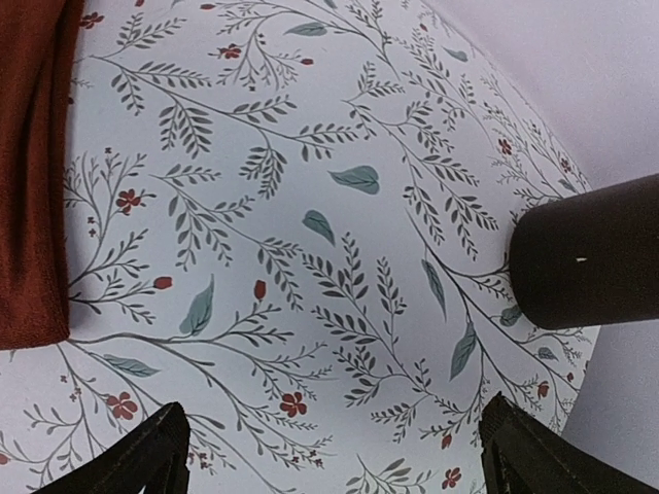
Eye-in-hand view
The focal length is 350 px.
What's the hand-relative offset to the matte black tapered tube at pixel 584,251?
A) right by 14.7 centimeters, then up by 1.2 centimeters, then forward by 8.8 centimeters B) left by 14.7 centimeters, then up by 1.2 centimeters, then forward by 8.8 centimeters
A)
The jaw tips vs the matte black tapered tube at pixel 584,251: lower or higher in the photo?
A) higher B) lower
B)
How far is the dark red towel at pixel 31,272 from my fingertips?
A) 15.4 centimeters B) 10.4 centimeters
A)
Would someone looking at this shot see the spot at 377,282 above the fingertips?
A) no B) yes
B)
